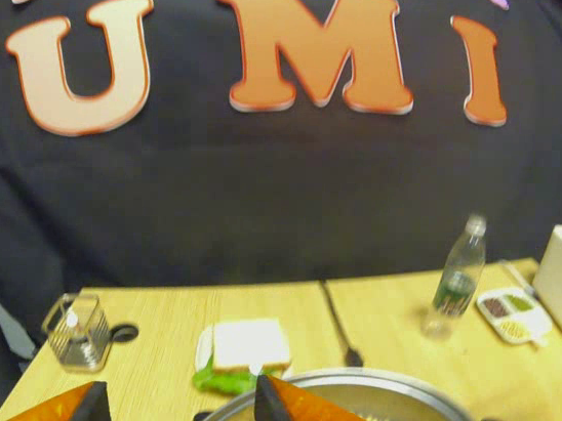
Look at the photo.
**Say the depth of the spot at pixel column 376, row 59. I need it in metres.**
It's about 0.487 m away.

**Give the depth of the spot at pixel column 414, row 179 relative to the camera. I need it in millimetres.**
That's 564 mm.

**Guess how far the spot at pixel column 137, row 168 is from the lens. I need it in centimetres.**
Close to 53.1 cm.

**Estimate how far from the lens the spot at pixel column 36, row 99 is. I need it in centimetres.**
Roughly 44.6 cm from the viewpoint.

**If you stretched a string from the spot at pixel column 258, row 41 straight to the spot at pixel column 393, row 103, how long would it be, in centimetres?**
Just about 24.5 cm.

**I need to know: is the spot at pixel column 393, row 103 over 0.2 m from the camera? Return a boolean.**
True

